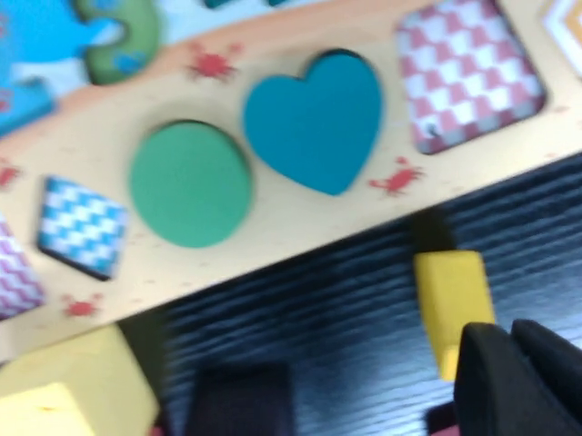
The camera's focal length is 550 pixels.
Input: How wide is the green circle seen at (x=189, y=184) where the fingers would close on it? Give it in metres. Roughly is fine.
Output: 0.03 metres.
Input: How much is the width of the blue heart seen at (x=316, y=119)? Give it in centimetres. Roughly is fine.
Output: 3 centimetres.
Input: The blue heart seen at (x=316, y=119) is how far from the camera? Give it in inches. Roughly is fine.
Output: 5 inches.
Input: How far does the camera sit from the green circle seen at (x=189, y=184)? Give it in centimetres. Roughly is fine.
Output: 15 centimetres.
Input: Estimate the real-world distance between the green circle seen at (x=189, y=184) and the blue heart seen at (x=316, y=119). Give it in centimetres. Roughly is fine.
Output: 4 centimetres.
